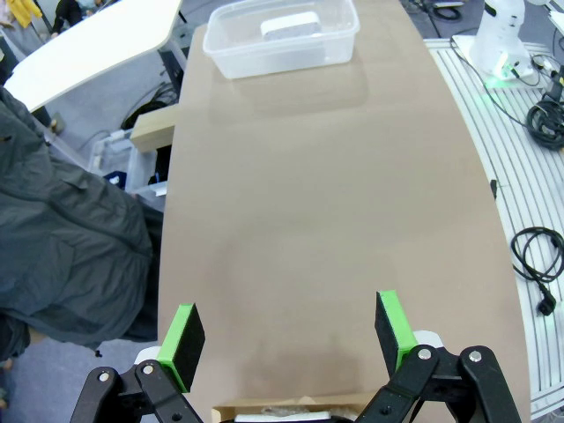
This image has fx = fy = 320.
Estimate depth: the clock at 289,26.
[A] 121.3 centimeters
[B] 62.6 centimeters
B

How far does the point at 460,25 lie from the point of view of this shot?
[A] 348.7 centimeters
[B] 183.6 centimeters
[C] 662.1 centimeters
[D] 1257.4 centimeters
B

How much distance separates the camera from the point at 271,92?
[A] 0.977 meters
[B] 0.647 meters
B

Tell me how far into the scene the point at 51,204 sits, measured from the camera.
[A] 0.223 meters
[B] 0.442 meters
B

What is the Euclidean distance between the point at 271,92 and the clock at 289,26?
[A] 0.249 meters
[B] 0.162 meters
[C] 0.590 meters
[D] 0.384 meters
B

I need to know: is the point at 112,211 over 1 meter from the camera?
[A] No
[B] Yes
A

